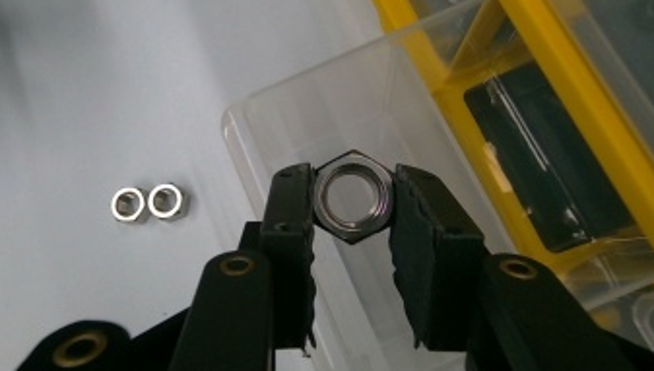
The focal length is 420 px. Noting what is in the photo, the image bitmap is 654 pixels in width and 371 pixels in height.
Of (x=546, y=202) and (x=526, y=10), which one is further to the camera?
(x=546, y=202)

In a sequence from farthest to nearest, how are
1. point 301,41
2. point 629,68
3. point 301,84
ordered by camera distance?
point 301,41 > point 301,84 > point 629,68

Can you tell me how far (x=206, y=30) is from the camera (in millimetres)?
287

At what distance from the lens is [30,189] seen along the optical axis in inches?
10.46

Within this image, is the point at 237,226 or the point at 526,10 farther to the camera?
the point at 237,226

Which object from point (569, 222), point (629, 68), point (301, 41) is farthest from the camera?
point (301, 41)

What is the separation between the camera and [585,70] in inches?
5.68

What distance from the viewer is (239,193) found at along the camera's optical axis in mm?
262

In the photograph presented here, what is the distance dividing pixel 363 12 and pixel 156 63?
0.147 m

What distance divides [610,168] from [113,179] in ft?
0.861

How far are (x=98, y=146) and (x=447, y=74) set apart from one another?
22.4 centimetres

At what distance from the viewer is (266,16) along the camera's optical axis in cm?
28.8

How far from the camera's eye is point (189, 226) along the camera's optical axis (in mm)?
258

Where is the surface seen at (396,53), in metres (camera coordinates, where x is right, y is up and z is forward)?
(0.029, 0.055, 0.174)

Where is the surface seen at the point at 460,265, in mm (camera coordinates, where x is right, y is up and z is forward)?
(22, -13, 71)

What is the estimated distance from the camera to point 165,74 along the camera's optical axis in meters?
0.280

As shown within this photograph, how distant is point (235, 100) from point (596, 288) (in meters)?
0.227

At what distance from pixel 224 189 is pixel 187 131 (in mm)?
47

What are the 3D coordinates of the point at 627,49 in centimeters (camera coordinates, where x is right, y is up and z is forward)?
(9.3, 4.2, 13.2)

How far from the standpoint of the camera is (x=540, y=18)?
148mm

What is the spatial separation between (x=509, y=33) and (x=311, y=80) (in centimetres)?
11.0

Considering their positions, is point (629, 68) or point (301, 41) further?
point (301, 41)

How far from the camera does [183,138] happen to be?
0.886ft
